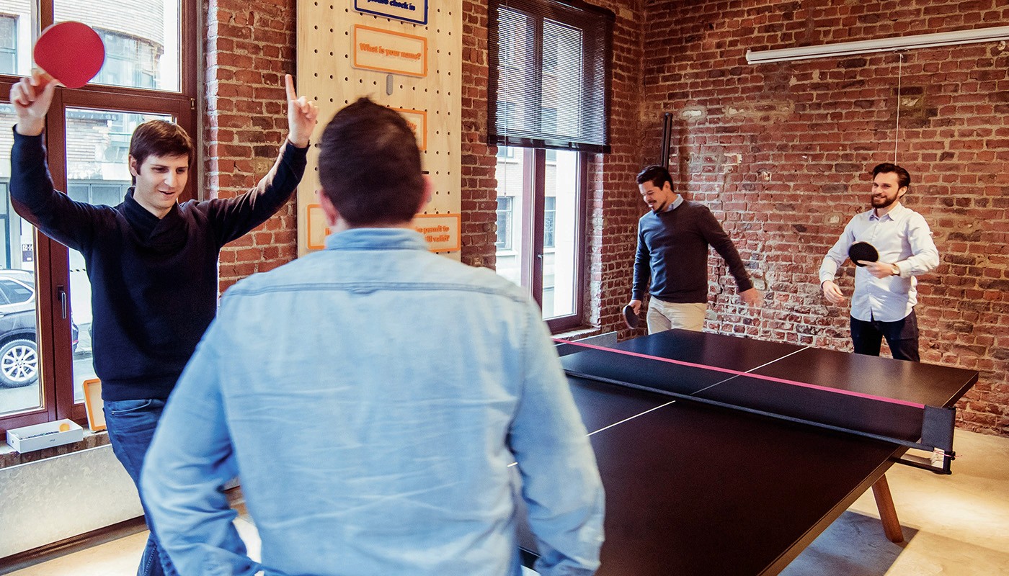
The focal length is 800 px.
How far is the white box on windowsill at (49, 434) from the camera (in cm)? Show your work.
Opposite edges: (7, 442), (82, 428)
Physical span ≈ 30.9 cm
Span in pixels = √((82 − 7)² + (442 − 428)²) = 76 px
Distance = focal length × physical span / span in pixels = 800 × 30.9 / 76 = 325.3 cm
